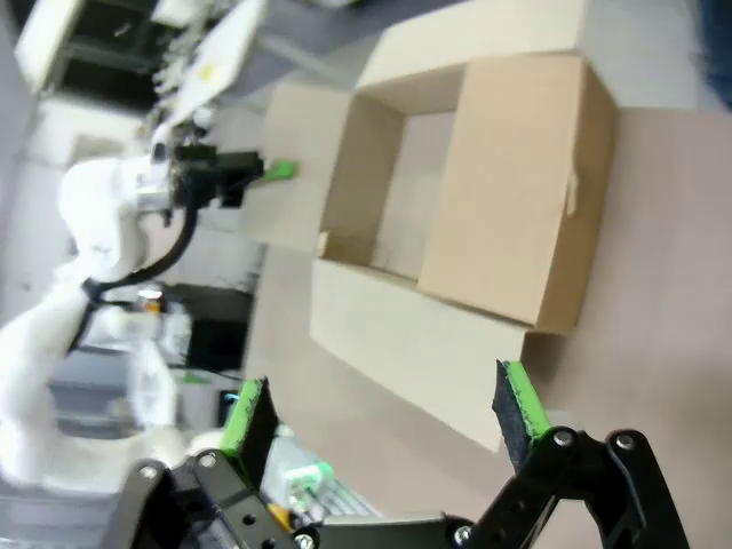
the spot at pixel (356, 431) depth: 25 in
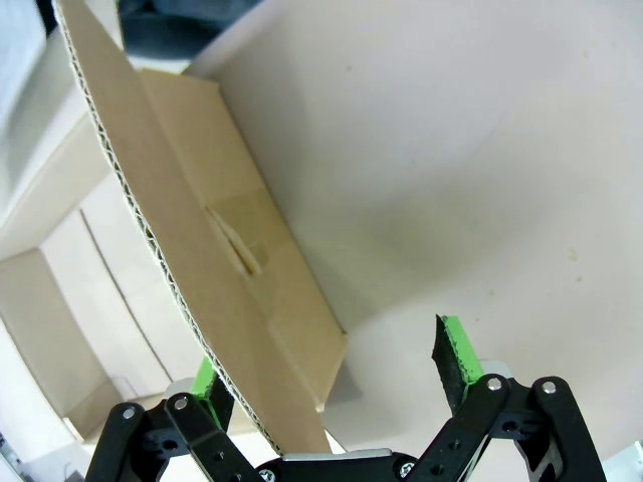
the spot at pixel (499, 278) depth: 11 in
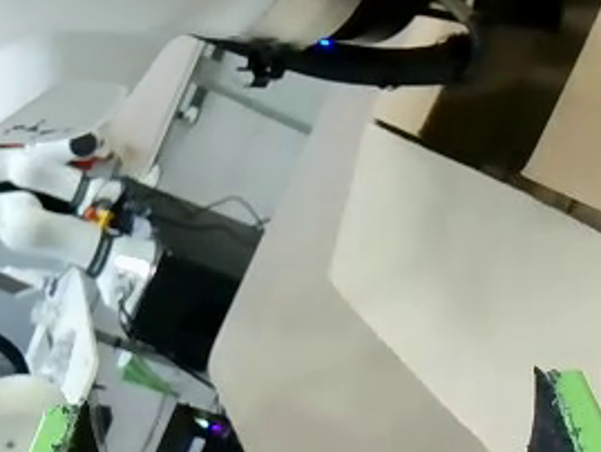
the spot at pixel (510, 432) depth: 14 in
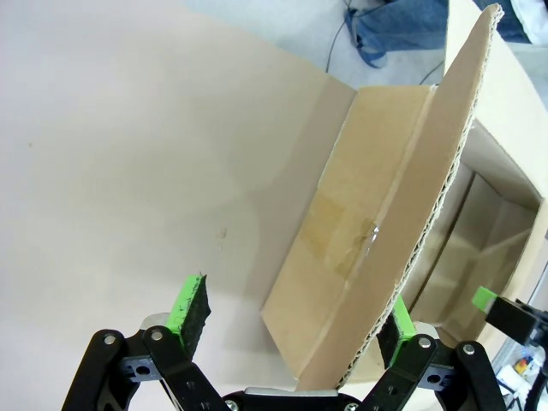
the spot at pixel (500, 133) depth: 9 in
